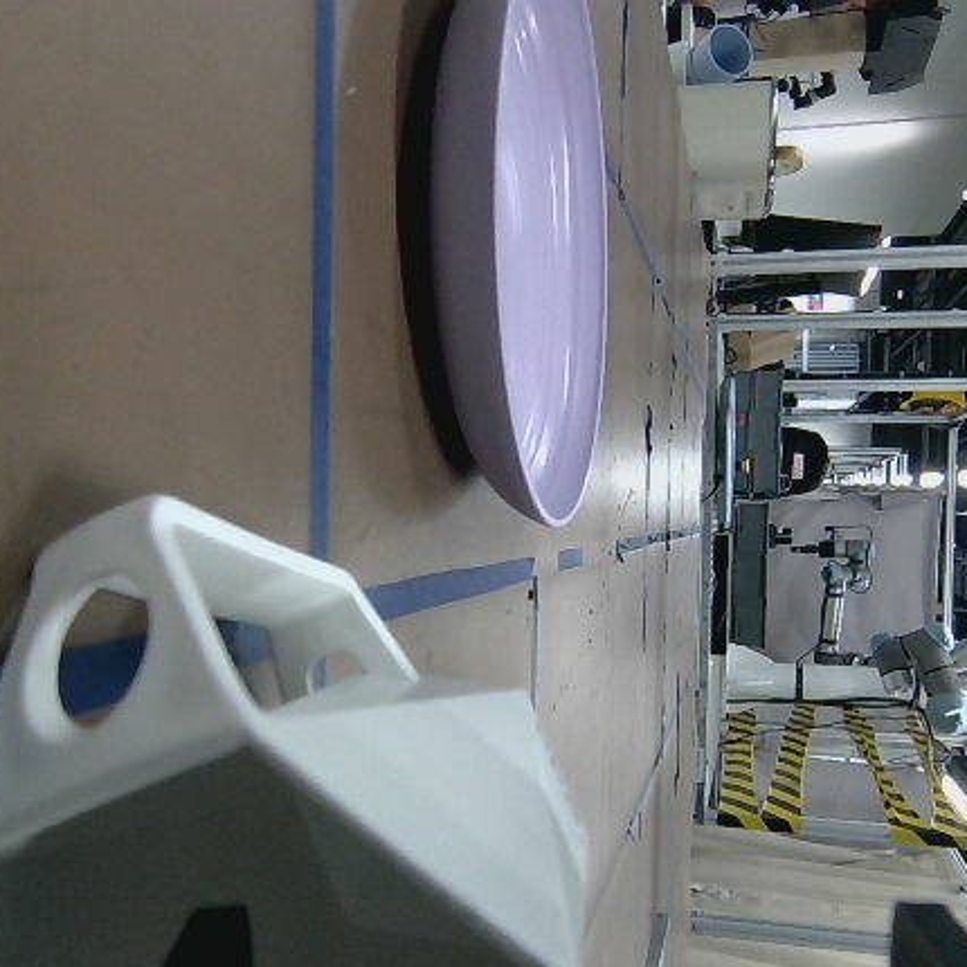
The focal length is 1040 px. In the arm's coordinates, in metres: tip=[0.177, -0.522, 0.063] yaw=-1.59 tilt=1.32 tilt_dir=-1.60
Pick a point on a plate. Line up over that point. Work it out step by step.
Plate: pixel (516, 185)
Going straight down, the gripper lands at: (166, 872)
Error right in the picture: about 0.244 m
Error up in the picture: about 0.166 m
Picture right, in the arm's axes = (cos(yaw), sin(yaw)) = (cos(-1.59), sin(-1.59)) = (-0.019, -1.000)
Picture up, in the arm's axes = (-sin(yaw), cos(yaw)) = (1.000, -0.019)
Move = error right * picture right + error up * picture up = 0.244 * (-0.019, -1.000) + 0.166 * (1.000, -0.019) = (0.161, -0.247) m
Goal = tip + move = (0.177, -0.522) + (0.161, -0.247) = (0.338, -0.769) m
Distance to move = sqrt(0.161^2 + (-0.247)^2) = 0.295 m
Already lined up (within 0.02 m)? 0.295 >= 0.02, so no
